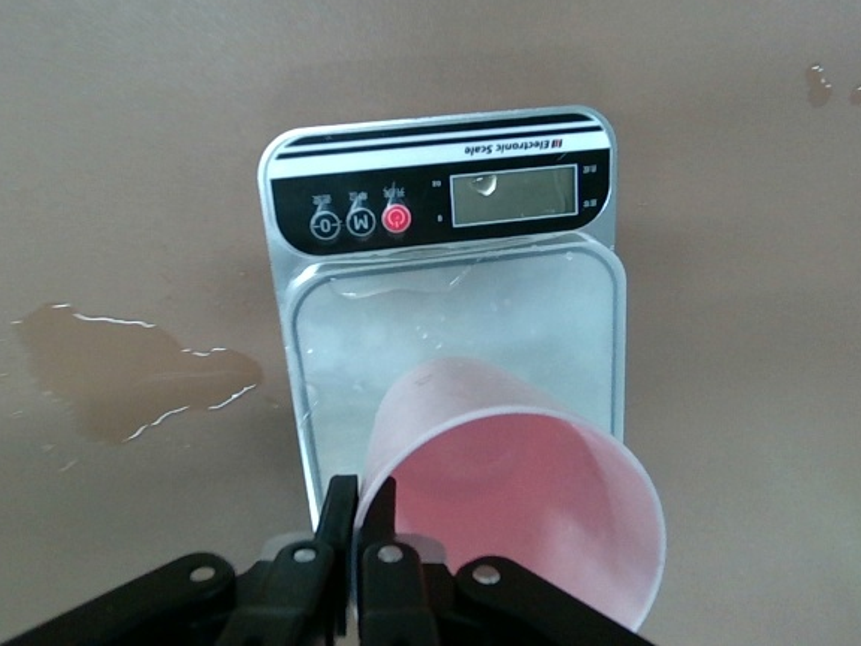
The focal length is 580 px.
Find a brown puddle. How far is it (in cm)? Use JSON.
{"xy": [132, 374], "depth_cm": 26.6}
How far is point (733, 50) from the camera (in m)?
0.26
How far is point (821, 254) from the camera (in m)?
0.29
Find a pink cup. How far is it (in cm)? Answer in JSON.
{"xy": [520, 488], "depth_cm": 21.4}
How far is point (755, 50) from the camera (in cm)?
25.8
